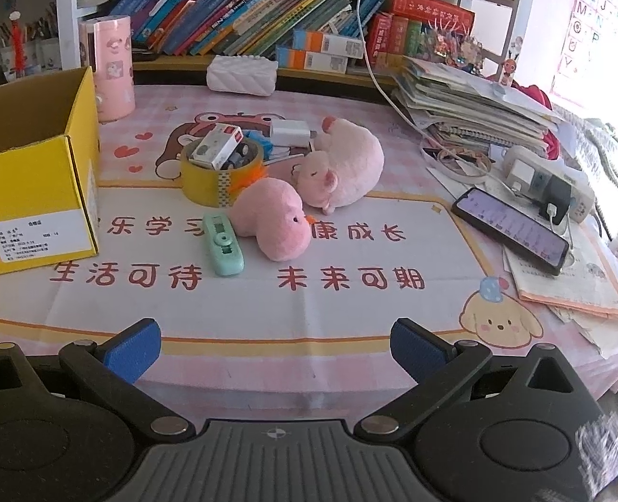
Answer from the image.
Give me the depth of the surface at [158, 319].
9.7 inches.
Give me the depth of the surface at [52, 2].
23.0 inches.
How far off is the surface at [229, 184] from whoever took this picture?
13.2 inches.
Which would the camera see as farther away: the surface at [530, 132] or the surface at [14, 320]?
The surface at [530, 132].
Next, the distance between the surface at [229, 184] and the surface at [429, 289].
8.4 inches.
